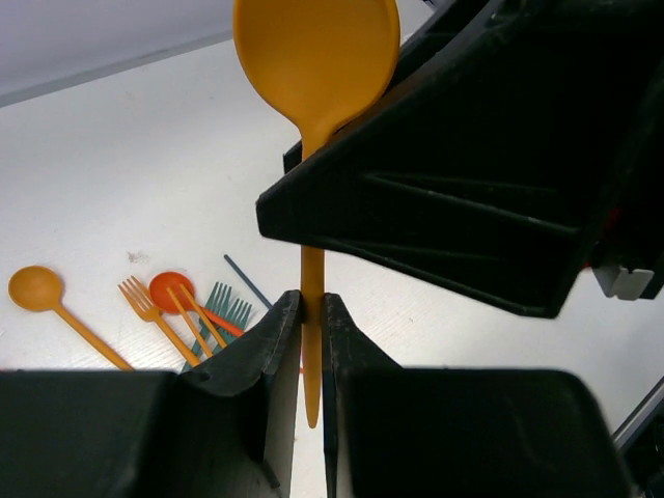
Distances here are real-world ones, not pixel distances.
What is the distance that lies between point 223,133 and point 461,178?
474 mm

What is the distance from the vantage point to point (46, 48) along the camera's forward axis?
48.5 centimetres

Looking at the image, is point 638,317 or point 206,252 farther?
point 638,317

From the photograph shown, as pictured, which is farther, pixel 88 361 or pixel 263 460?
pixel 88 361

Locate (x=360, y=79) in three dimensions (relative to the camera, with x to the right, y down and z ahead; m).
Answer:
(0.008, -0.044, 0.100)

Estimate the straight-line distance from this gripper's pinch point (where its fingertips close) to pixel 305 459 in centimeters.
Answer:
28.2

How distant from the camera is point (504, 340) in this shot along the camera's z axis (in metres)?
0.457

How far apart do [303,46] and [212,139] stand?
0.443 metres

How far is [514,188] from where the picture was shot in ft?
0.291

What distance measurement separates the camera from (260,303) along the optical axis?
0.429 metres

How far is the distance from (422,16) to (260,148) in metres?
0.412

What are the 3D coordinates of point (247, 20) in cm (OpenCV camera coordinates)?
(-1.9, -5.6, 9.5)

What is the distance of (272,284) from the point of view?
0.439 meters

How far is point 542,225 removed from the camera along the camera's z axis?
0.285ft

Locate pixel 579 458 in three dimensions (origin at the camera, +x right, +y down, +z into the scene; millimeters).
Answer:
(19, 15, 30)

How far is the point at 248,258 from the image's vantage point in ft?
1.469

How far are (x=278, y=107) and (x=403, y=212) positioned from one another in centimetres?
4.3

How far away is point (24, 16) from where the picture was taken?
0.448 metres

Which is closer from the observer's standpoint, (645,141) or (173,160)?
(645,141)

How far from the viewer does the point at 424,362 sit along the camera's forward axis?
0.431m

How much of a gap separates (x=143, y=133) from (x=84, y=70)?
0.136m

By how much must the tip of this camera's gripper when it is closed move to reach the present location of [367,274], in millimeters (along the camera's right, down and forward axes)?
(51, 5, 314)

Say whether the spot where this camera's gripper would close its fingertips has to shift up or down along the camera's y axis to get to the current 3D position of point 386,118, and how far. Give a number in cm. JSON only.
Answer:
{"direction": "up", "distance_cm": 4.6}

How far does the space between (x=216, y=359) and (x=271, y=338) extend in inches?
0.64

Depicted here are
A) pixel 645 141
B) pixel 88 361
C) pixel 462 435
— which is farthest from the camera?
pixel 88 361

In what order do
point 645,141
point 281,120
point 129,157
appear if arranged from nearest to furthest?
point 645,141
point 129,157
point 281,120

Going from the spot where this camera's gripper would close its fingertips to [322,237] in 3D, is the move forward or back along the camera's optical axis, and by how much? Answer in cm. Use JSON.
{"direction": "back", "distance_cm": 3.8}
